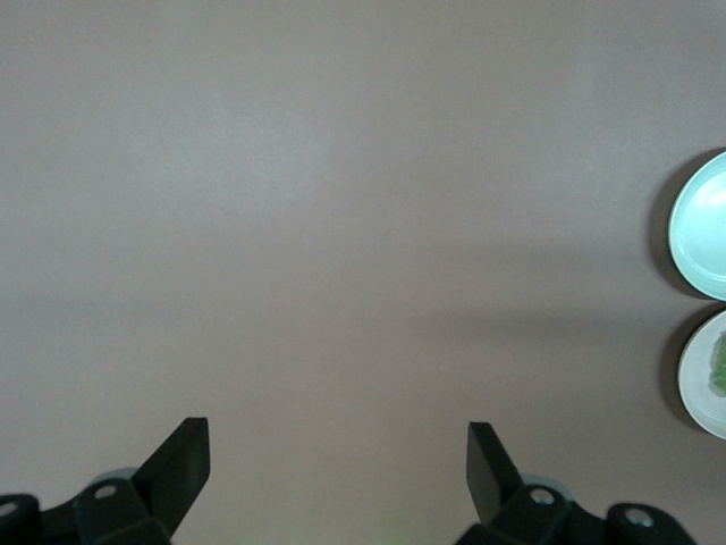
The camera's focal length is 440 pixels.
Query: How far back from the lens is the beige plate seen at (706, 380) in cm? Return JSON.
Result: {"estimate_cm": 60.1}
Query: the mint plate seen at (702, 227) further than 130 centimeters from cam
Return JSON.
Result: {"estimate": false}
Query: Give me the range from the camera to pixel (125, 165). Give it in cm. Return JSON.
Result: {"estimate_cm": 59.4}
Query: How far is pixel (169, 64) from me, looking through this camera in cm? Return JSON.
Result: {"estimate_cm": 56.9}
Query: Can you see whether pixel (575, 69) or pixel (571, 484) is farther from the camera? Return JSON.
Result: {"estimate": "pixel (571, 484)"}
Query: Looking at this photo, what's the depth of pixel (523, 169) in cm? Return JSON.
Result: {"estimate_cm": 57.0}
